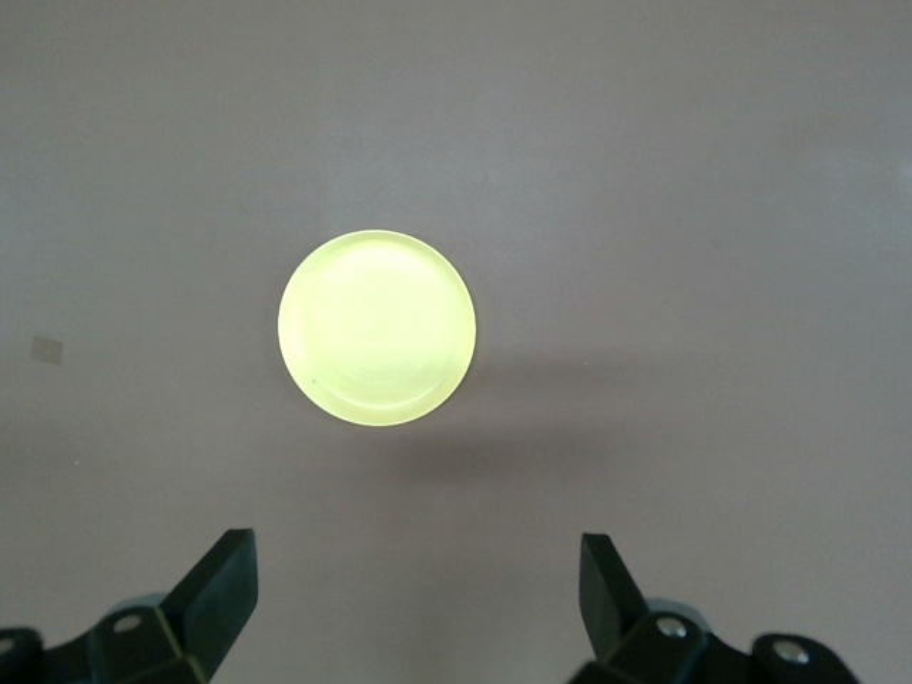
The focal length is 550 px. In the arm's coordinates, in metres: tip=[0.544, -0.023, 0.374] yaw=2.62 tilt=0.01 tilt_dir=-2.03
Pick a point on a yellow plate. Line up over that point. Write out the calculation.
Yellow plate: at (375, 328)
Spot straight below the gripper: (445, 363)
Offset right in the image ≈ -0.067 m
Offset up in the image ≈ 0.034 m
Image right, in the arm's axes = (cos(yaw), sin(yaw)) = (cos(2.62), sin(2.62)) = (-0.867, 0.498)
Image up, in the arm's axes = (-sin(yaw), cos(yaw)) = (-0.498, -0.867)
Move = offset right × image right + offset up × image up = -0.067 × (-0.867, 0.498) + 0.034 × (-0.498, -0.867) = (0.041, -0.063) m
Goal = tip + move = (0.544, -0.023) + (0.041, -0.063) = (0.585, -0.086) m
Distance to move = √(0.041² + (-0.063)²) = 0.075 m
Already lined up (within 0.02 m)? 0.075 ≥ 0.02, so no
